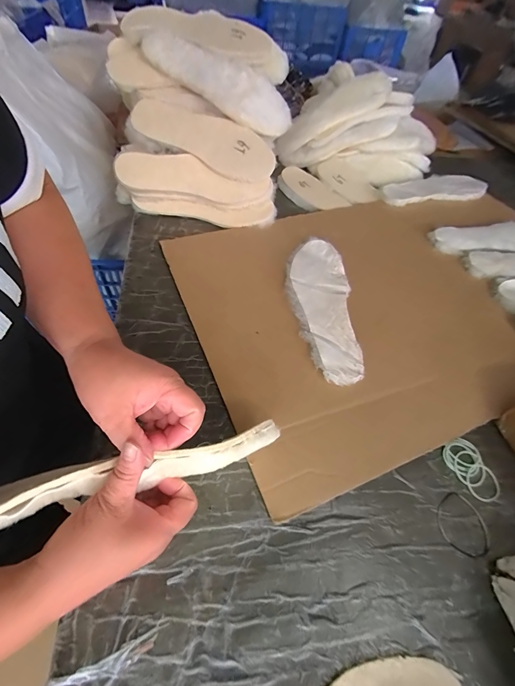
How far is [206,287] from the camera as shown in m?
0.552

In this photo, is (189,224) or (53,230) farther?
(189,224)

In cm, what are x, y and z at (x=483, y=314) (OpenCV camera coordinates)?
(39.5, -5.0, 55.7)

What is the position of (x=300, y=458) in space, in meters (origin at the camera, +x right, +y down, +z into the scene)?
(0.052, 0.140, 0.385)

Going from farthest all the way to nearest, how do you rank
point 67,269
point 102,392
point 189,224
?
point 189,224 → point 67,269 → point 102,392

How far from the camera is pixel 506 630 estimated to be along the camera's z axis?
1.007ft

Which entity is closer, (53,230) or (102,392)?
(102,392)

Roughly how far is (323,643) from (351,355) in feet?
1.031

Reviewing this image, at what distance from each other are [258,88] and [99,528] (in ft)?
2.296

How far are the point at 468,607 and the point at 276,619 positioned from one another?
19.2 cm

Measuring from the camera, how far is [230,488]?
0.358 m

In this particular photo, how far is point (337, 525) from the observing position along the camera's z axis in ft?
1.140

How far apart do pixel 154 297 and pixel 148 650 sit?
42.2 cm

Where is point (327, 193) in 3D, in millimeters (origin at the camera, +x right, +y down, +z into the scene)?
(166, -352, 748)

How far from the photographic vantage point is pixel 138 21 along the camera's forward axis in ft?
1.878

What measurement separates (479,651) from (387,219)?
692mm

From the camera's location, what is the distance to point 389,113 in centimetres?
77.3

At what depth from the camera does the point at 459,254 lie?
624 millimetres

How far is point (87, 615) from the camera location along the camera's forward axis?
27.8 cm

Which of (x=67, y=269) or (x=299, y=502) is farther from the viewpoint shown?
(x=299, y=502)

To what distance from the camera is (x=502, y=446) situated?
0.428m

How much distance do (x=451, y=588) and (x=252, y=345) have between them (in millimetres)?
354

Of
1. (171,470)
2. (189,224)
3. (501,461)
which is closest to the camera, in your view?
(171,470)
